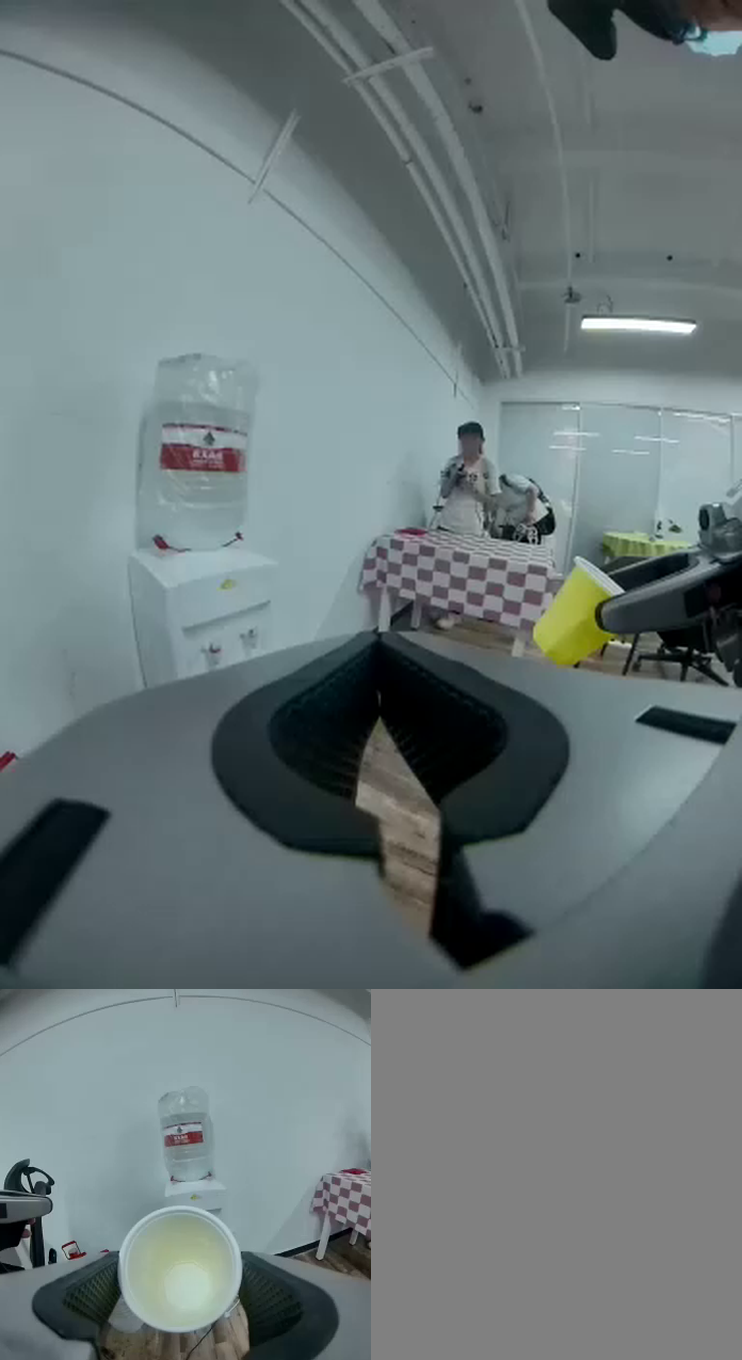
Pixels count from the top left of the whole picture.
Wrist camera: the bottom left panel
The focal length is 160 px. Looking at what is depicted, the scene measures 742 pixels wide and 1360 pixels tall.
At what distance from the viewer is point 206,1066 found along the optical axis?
0.840 metres

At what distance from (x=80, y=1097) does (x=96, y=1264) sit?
109.4 centimetres

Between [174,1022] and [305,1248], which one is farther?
[305,1248]

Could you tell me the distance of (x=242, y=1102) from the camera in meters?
0.898

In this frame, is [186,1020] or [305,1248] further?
[305,1248]

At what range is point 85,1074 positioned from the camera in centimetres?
79.5

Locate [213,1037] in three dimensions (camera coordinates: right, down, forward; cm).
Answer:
(17.7, -83.7, 80.0)

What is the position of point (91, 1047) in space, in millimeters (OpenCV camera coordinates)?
(-587, -795, 756)

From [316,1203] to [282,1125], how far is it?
0.661 meters

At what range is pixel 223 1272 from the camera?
0.082m

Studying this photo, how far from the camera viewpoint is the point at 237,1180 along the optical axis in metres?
0.997

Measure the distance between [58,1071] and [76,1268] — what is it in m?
1.271

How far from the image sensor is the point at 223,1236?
8.7 centimetres

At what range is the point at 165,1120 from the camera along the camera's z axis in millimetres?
735

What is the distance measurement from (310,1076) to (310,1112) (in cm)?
26.8

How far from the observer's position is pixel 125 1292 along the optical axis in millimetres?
73
